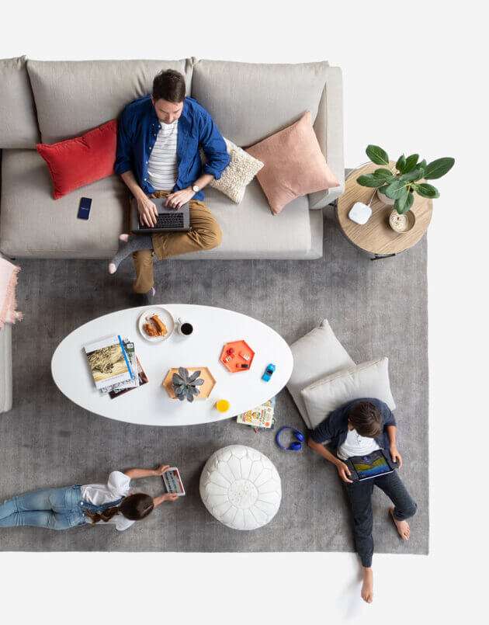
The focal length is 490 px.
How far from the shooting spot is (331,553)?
9.73 feet

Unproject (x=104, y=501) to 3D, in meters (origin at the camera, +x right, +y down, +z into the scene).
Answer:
(-0.77, 1.04, 2.71)

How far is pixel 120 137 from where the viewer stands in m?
2.56

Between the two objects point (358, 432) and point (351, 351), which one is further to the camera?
point (351, 351)

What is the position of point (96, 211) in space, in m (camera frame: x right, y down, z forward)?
(-0.81, -0.55, 2.69)

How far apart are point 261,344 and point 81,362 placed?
2.98 ft

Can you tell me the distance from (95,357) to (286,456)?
130 centimetres

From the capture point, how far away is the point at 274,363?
8.36 ft

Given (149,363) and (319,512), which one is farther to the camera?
(319,512)

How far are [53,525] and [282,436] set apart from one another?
140 cm

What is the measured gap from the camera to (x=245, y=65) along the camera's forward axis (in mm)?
2531

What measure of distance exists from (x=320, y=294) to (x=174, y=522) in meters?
1.63

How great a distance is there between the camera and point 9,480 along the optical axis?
2908 millimetres

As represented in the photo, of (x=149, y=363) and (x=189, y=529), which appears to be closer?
(x=149, y=363)

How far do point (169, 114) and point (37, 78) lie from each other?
2.43 feet

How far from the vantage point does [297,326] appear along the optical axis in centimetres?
307

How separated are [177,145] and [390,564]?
2.73 metres

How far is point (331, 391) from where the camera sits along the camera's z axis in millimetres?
2797

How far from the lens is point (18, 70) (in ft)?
8.11

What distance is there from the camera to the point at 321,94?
266 cm

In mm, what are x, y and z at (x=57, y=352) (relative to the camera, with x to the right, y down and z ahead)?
(-938, 199, 2484)
